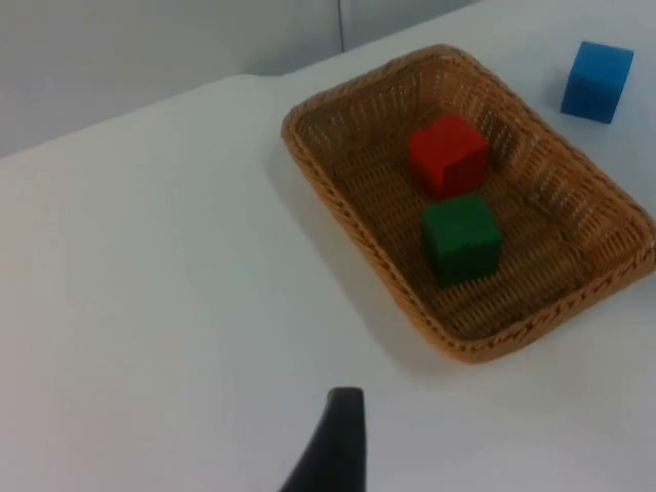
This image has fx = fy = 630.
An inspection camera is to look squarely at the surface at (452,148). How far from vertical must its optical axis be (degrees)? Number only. 1
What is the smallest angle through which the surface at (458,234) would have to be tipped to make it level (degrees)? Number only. 1
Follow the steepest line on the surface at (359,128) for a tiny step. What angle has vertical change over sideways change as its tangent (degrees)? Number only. 68
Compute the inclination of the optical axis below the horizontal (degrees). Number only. 55
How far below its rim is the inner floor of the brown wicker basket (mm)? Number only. 56
